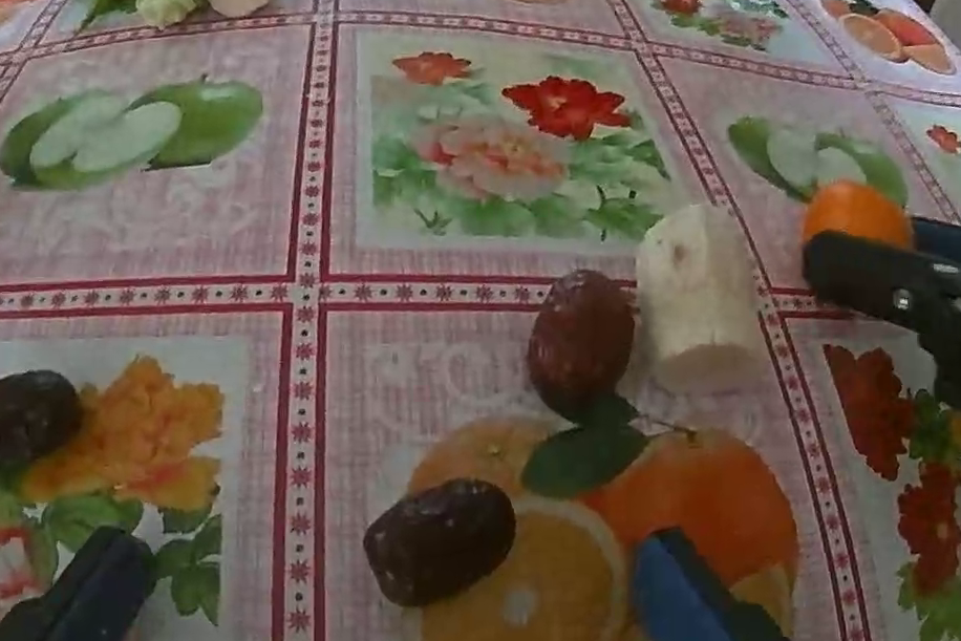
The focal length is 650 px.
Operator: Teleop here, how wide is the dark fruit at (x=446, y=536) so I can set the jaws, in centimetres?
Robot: ~2.7cm
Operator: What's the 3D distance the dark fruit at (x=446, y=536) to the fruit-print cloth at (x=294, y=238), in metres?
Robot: ~0.082m
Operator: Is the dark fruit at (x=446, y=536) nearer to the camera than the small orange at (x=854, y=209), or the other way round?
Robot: the dark fruit
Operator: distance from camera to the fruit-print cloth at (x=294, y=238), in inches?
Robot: ~6.0in
